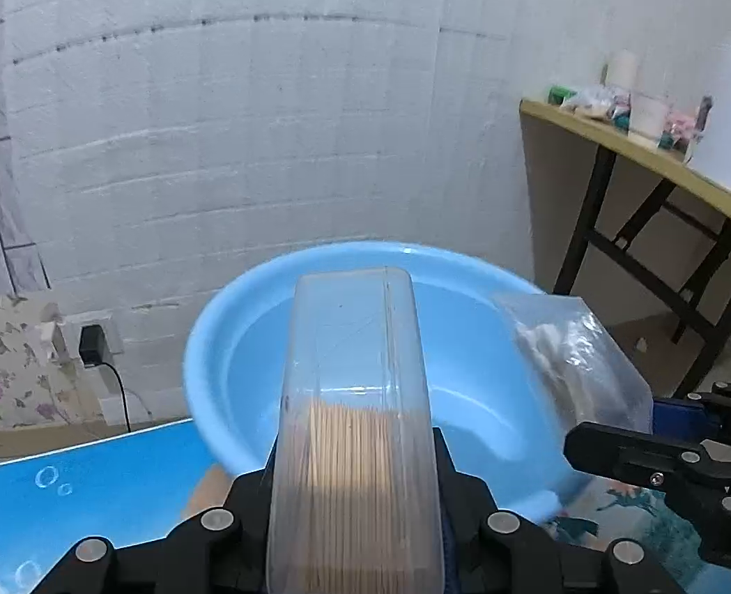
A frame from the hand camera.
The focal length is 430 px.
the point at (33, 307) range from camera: 0.602 meters
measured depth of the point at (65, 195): 0.535 meters
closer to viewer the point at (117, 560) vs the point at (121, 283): the point at (117, 560)
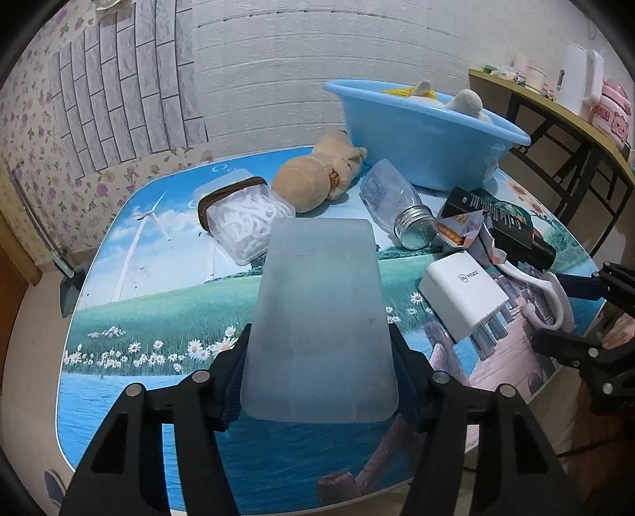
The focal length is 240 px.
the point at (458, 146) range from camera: 0.167 meters
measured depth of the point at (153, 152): 0.615 meters
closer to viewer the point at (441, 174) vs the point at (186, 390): the point at (186, 390)
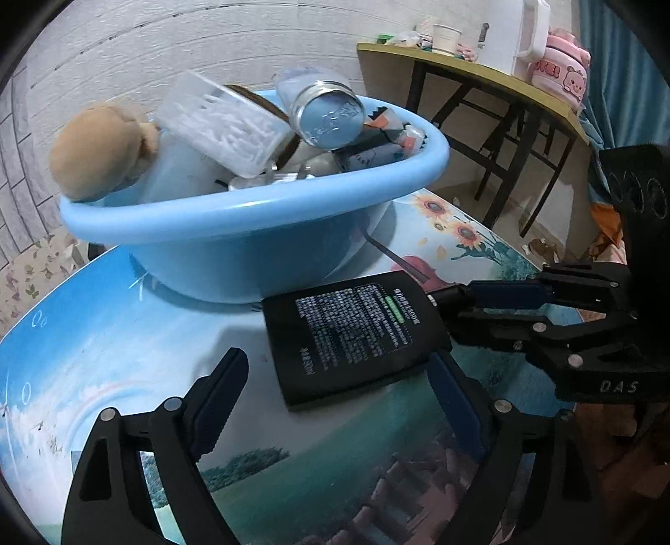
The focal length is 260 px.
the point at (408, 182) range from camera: 0.077 meters
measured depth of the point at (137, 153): 0.078 meters
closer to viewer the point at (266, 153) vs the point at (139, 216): the point at (139, 216)
